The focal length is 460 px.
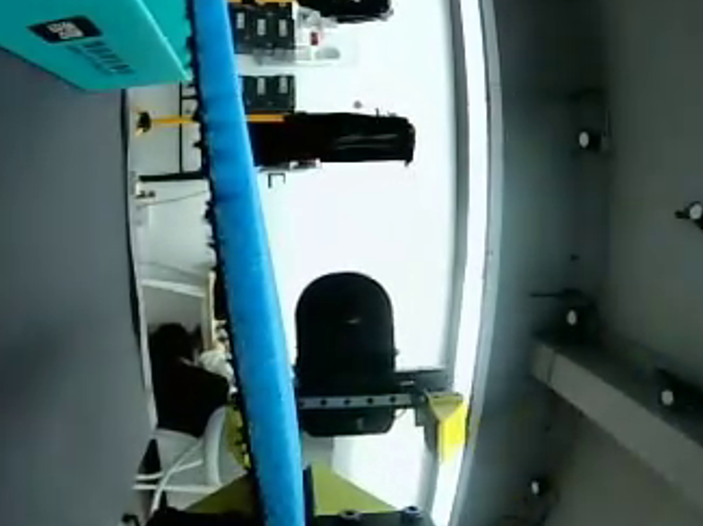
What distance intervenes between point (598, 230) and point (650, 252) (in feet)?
1.73

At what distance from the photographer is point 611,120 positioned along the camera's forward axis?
2.67 meters

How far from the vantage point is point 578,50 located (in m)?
2.86

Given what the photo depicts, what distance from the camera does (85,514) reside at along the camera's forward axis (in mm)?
470

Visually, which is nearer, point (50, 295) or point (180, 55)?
point (50, 295)

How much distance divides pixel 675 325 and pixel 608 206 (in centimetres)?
97.6

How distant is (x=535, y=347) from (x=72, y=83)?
3.38m

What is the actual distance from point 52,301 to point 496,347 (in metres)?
3.19

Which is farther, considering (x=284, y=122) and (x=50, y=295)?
(x=284, y=122)

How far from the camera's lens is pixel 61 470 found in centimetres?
42.5

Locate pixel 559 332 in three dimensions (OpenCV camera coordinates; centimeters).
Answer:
(160.4, 50.3, 322.8)

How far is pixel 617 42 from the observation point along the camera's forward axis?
245.2 centimetres

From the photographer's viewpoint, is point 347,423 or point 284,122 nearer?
point 347,423

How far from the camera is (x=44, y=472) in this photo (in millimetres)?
378

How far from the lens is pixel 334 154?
228.8 centimetres

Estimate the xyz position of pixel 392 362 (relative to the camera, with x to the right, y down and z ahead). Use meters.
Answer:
(0.028, 0.065, 0.298)

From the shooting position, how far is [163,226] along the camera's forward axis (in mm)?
2937

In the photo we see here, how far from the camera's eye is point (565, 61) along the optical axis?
9.628 ft

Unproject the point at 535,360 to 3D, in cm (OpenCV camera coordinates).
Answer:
(140.4, 71.0, 320.9)

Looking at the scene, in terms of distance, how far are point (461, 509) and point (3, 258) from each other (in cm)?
397.1

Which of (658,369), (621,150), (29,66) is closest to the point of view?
(29,66)

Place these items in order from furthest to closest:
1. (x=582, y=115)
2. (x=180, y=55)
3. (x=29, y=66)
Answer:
(x=582, y=115), (x=180, y=55), (x=29, y=66)

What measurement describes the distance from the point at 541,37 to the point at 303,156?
6.988 ft
